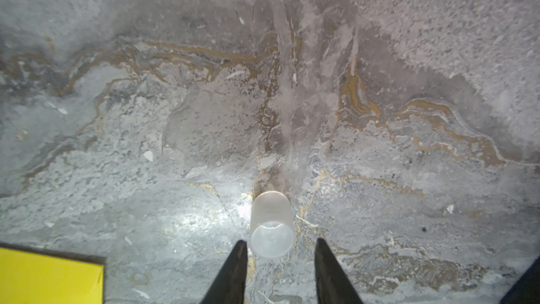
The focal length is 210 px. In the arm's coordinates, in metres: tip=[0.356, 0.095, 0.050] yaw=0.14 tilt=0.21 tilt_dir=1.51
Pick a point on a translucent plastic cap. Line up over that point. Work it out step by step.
Translucent plastic cap: pixel (273, 220)
Where the gripper would land: (276, 227)
Error right in the image ≈ -0.001 m
Error up in the image ≈ 0.004 m
Image right, in the arm's axes = (cos(yaw), sin(yaw)) = (cos(0.14), sin(0.14)) = (0.990, 0.140)
Image up, in the arm's axes = (-sin(yaw), cos(yaw)) = (-0.140, 0.990)
Move = error right × image right + error up × image up = -0.001 × (0.990, 0.140) + 0.004 × (-0.140, 0.990) = (-0.002, 0.004) m
Target = tip + move = (0.356, 0.095) + (-0.002, 0.004) = (0.354, 0.099) m
Length of the move = √((-0.002)² + 0.004²) = 0.004 m
Lined up before the move (within 0.02 m)? 0.004 < 0.02, so yes
